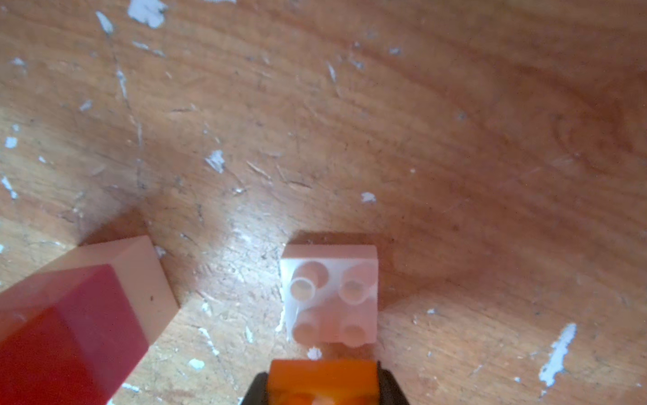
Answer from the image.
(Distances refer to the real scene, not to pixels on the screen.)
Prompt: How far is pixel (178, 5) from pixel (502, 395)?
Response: Approximately 170mm.

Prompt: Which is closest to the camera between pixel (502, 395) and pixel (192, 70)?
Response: That would be pixel (192, 70).

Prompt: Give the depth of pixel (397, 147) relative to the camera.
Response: I'd say 94mm.

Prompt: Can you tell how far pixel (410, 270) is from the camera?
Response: 106mm.

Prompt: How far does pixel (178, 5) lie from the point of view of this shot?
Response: Around 88mm.

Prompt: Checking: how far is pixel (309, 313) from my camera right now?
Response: 95mm from the camera.

